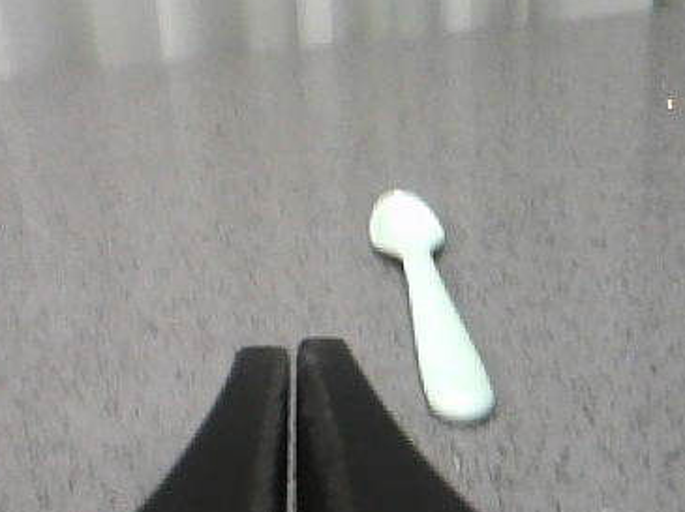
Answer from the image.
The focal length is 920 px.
[INFO] foreground pick, the spot at column 652, row 383 vs the spot at column 209, row 428: The spot at column 209, row 428
[INFO] the spot at column 55, row 257 minus the spot at column 222, row 359 depth: 9 cm
[INFO] foreground pick, the spot at column 321, row 462 vs the spot at column 670, row 473: The spot at column 321, row 462
[INFO] lens-to-spot at column 134, row 503 distance: 29 cm
[INFO] estimated 3D distance, the spot at column 652, row 383 to the spot at column 222, row 359: 15 cm
